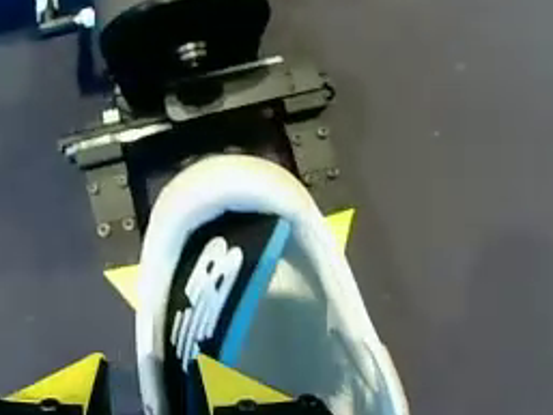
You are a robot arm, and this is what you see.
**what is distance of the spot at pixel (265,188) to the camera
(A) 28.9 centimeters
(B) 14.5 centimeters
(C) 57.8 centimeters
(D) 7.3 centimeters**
B

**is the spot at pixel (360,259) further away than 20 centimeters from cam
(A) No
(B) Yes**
B

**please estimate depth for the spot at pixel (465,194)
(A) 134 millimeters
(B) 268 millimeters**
B

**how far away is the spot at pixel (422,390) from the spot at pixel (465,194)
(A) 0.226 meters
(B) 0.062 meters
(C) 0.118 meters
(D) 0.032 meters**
C

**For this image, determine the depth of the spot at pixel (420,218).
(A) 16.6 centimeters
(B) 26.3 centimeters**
B

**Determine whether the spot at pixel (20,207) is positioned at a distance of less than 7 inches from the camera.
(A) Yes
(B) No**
B

